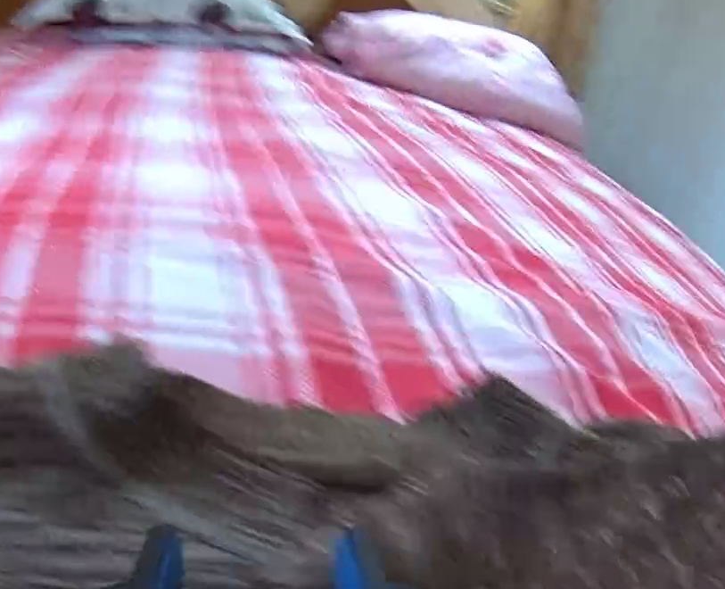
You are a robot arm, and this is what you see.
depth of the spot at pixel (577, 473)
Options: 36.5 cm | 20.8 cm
20.8 cm
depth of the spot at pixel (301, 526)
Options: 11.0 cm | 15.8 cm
15.8 cm
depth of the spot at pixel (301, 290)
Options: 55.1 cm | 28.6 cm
28.6 cm
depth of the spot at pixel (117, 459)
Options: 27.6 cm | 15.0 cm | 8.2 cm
15.0 cm
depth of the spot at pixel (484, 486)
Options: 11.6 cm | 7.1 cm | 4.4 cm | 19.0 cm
19.0 cm
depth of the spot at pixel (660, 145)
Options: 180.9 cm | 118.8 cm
180.9 cm
